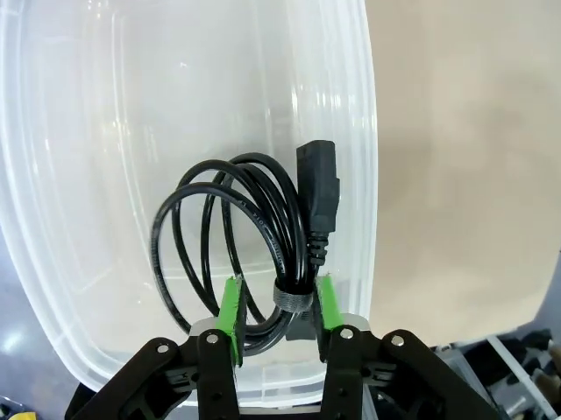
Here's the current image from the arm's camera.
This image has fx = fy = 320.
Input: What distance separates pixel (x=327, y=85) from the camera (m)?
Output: ~0.234 metres.
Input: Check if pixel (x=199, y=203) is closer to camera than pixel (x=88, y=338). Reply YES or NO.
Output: NO.
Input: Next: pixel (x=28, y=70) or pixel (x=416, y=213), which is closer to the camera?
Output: Pixel (x=28, y=70).
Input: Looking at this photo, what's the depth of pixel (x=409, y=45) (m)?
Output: ~0.222 metres.
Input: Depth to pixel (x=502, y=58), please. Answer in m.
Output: ~0.222 metres.
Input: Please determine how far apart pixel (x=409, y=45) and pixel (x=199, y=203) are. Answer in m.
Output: ~0.218 metres.
